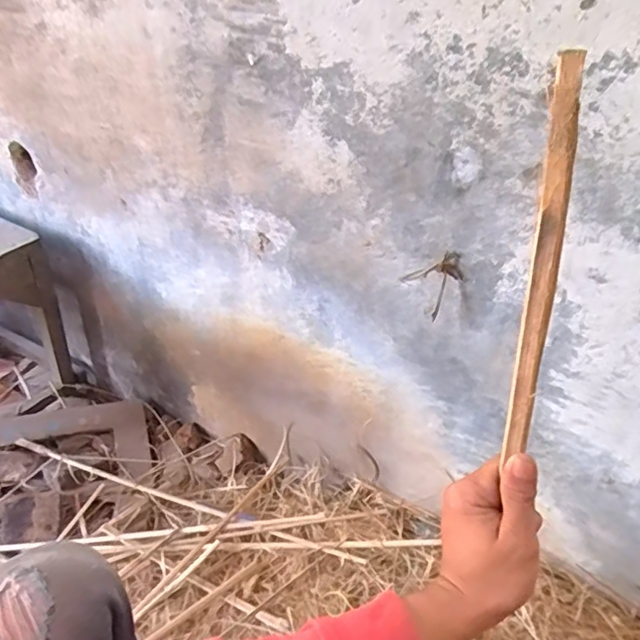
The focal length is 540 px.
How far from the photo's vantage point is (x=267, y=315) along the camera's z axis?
89.2cm

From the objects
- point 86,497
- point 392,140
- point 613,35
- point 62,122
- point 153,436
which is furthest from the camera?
point 153,436

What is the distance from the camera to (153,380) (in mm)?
1161

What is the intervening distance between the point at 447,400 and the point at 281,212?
370 millimetres

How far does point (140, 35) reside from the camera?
713 millimetres

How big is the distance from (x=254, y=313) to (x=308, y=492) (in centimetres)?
35.6

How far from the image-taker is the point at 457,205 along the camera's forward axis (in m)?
0.642

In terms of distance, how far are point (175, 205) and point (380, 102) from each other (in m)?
0.380

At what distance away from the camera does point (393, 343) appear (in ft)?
2.599

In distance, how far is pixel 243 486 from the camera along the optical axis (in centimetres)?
106.7

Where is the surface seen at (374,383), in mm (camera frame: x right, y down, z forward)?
(87, 102, 866)

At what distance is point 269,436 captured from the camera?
3.538ft

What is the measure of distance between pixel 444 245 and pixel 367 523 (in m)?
0.526

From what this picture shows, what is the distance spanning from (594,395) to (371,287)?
0.321 meters

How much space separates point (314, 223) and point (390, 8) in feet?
0.916

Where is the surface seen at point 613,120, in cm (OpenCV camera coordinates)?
(28.5, -19.3, 52.4)

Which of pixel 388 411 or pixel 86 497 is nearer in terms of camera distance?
pixel 388 411

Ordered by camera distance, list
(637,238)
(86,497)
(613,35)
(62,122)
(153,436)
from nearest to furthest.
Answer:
1. (613,35)
2. (637,238)
3. (62,122)
4. (86,497)
5. (153,436)

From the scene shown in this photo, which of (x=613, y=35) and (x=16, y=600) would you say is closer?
(x=16, y=600)

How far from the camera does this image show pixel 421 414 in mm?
832

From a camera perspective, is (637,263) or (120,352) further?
(120,352)

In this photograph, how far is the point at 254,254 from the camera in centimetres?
83.5

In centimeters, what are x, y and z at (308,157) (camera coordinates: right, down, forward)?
(-1.5, -20.9, 69.7)
